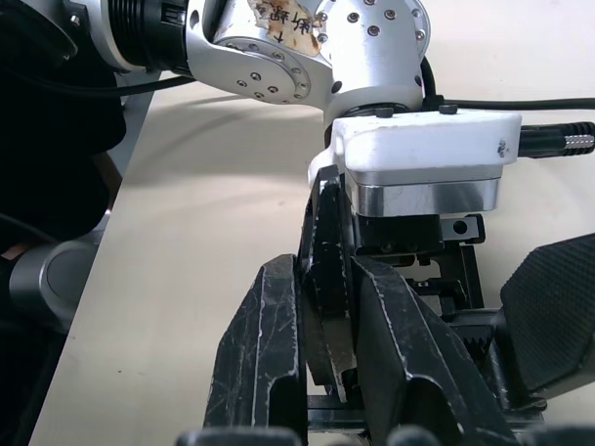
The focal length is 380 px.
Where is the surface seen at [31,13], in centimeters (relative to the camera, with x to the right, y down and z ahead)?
(-13.0, -10.2, 18.5)

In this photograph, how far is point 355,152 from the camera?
3.72 inches

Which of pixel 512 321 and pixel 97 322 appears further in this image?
pixel 97 322

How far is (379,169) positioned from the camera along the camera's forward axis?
0.09 m

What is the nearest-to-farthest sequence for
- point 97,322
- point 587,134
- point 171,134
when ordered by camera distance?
1. point 587,134
2. point 97,322
3. point 171,134

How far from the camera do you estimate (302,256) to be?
9.0cm

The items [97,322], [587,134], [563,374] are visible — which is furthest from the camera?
[97,322]

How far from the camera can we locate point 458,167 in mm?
92

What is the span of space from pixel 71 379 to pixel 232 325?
160mm

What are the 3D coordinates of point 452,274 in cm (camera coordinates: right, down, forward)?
(5.7, 1.9, 14.1)

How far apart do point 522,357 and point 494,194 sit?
0.136 ft

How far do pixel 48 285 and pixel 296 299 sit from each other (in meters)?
0.34

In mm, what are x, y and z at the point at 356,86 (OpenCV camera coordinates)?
(25, -57, 161)

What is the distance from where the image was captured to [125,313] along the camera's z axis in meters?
0.20

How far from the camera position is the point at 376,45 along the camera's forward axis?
0.16m

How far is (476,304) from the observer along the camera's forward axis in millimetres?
134

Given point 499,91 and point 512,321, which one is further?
point 499,91

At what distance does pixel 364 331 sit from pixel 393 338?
0.059ft

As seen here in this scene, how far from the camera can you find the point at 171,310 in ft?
0.65

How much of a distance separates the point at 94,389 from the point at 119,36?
6.85 inches

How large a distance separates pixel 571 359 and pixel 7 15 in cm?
25.7

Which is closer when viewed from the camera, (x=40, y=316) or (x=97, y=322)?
(x=97, y=322)

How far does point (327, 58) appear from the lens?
0.17 metres
